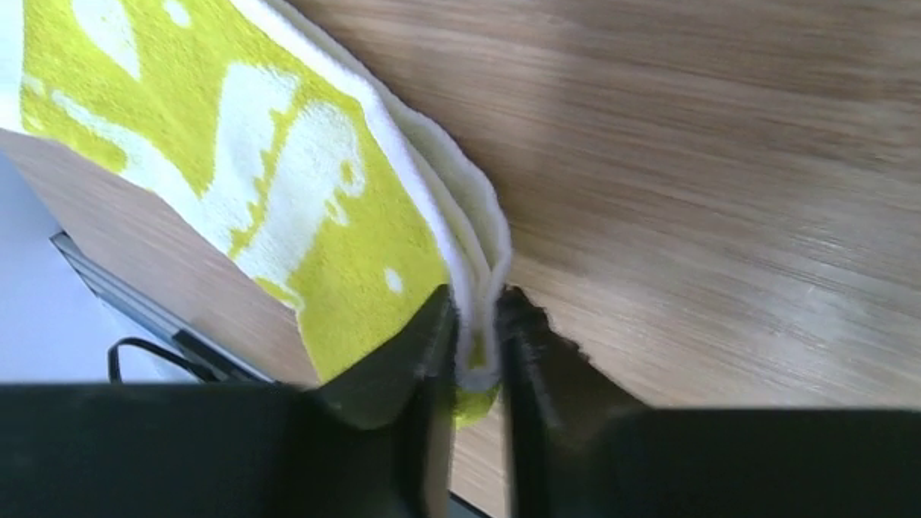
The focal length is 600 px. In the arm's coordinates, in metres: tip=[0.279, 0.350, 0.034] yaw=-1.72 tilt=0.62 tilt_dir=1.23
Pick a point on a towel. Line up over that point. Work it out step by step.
Towel: at (154, 56)
Spot straight below the gripper: (483, 288)
Gap right in the picture ≈ -0.132 m
Gap up in the picture ≈ 0.023 m
Picture right, in the arm's axes = (cos(yaw), sin(yaw)) = (cos(-1.72), sin(-1.72)) = (-0.149, -0.989)
Picture up, in the arm's axes = (-sin(yaw), cos(yaw)) = (0.989, -0.149)
Move = gap right · picture right + gap up · picture up = -0.132 · (-0.149, -0.989) + 0.023 · (0.989, -0.149) = (0.042, 0.127) m
Goal = tip + move = (0.279, 0.350) + (0.042, 0.127) = (0.321, 0.477) m
Length of the move = √(0.042² + 0.127²) = 0.134 m
Already lined up (within 0.02 m)? 0.134 ≥ 0.02, so no
